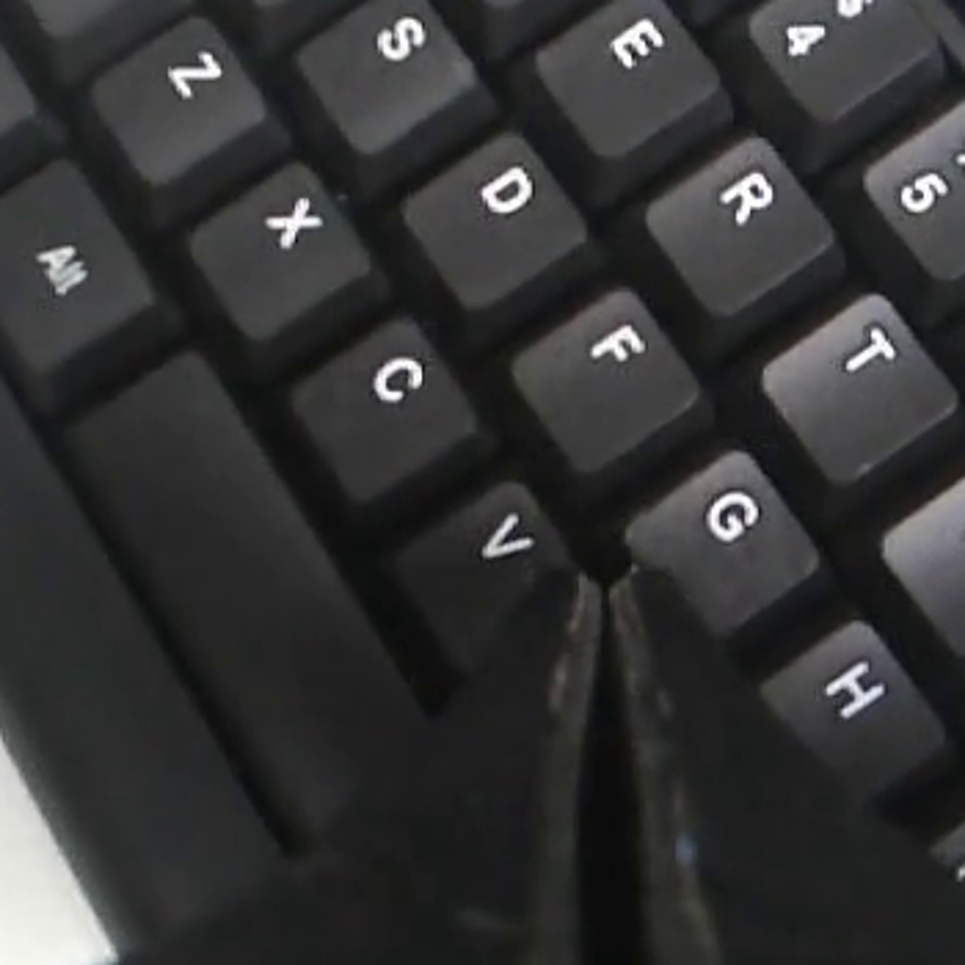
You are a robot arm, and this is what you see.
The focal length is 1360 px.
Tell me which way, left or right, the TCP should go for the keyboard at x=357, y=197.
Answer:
Left.
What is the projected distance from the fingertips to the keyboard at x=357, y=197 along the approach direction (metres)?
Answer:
0.032 metres.
